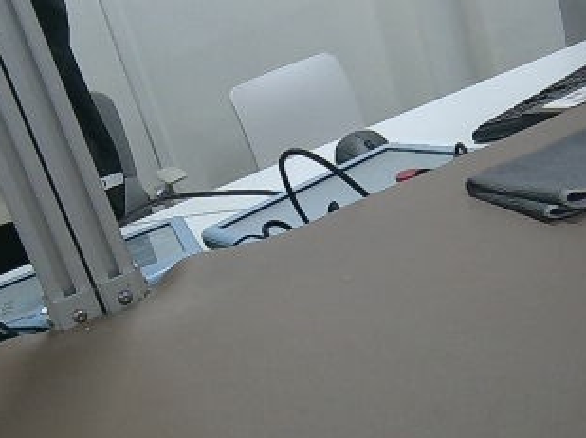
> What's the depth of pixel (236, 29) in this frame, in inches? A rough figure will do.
About 107 inches.
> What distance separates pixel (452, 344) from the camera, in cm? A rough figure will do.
42 centimetres or so.
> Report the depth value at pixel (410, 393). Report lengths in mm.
Looks like 391 millimetres.
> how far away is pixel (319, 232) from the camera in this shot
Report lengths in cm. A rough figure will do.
66 centimetres or so.
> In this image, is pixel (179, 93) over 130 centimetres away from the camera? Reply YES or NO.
YES
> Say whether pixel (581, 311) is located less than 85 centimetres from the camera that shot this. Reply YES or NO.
YES
